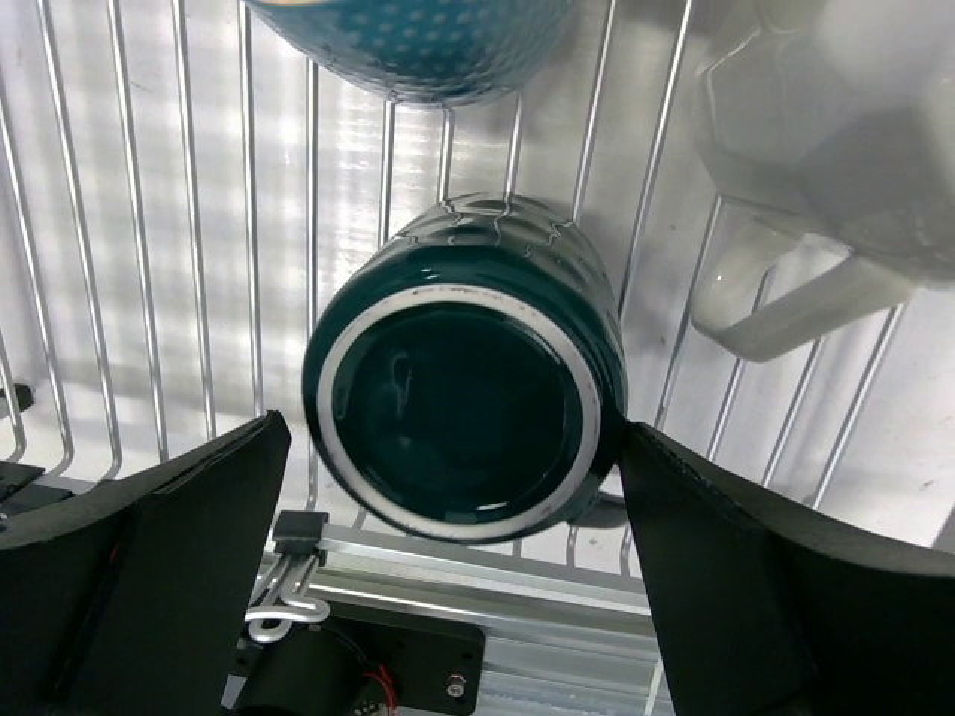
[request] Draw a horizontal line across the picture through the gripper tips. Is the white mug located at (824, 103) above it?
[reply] Yes
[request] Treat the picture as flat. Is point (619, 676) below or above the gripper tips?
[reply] Below
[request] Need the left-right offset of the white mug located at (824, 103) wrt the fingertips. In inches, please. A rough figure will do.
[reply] Right: 3 inches
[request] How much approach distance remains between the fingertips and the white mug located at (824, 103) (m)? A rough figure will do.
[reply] About 0.03 metres
